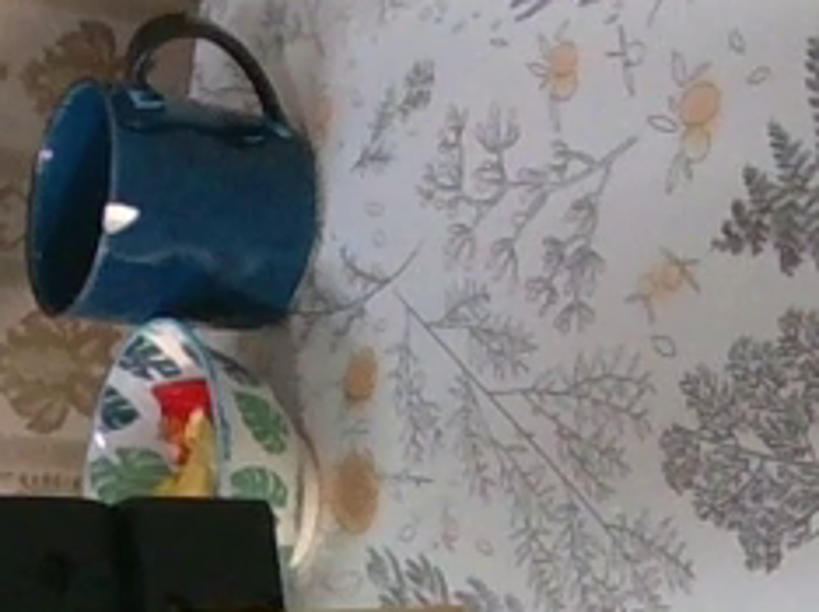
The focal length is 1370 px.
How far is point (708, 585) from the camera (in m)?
0.320
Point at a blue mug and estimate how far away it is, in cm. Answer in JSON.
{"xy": [176, 208], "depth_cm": 47.2}
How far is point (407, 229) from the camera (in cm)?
45.3
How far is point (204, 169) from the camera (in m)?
0.481
